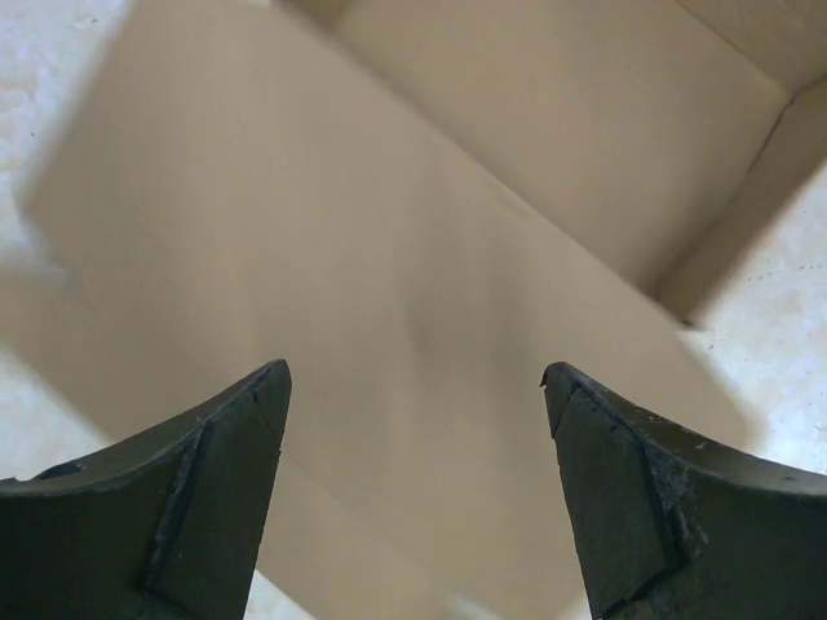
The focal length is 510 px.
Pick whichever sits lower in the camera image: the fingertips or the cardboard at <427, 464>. the cardboard at <427, 464>
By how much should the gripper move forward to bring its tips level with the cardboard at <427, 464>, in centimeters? 3.3
